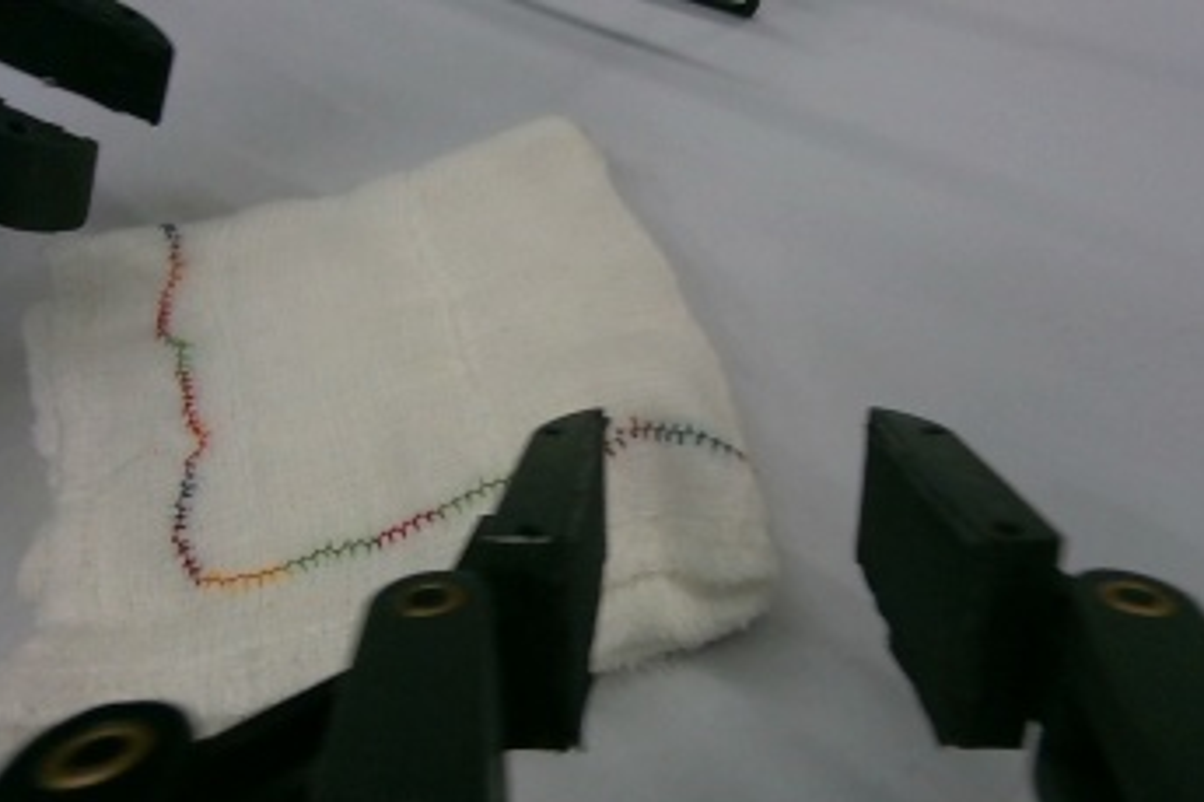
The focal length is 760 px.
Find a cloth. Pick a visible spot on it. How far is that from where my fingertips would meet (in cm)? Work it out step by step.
Where the fingertips would meet: at (730, 464), depth ≈ 11.2 cm
Cloth: at (309, 358), depth ≈ 17.8 cm
Forward = object depth - fingertip depth = 17.8 - 11.2 = 6.6 cm
Right of the fingertips ≈ -9.3 cm
Down from the fingertips ≈ -2.1 cm
Distance = sqrt(forward^2 + right^2 + down^2) = sqrt(6.6^2 + (-9.3)^2 + (-2.1)^2) = 11.6 cm
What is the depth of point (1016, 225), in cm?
17.6
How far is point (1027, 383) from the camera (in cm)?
15.3
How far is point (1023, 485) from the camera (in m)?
0.14
